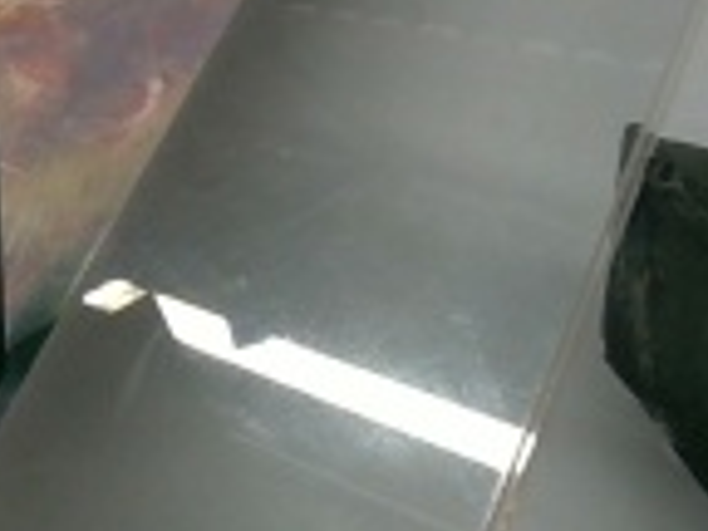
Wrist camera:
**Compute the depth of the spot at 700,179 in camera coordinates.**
Around 9.0cm.

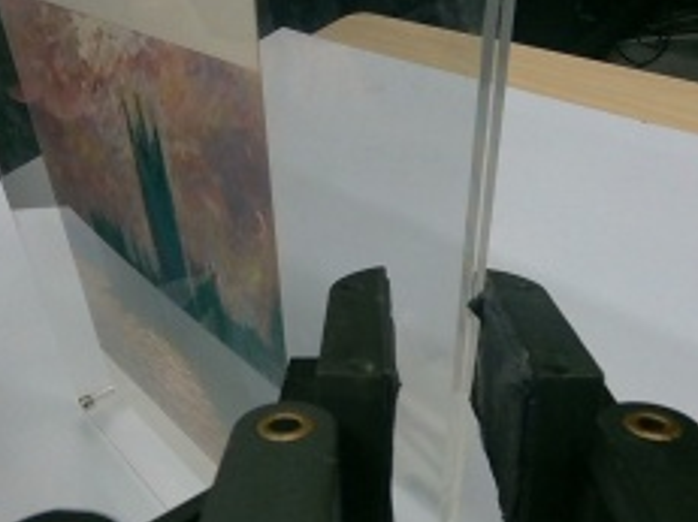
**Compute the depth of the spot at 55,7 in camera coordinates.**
Around 18.3cm.

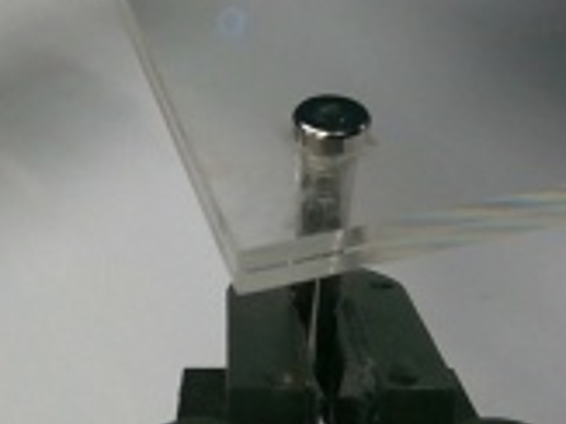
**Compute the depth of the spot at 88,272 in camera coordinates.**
Around 22.5cm.

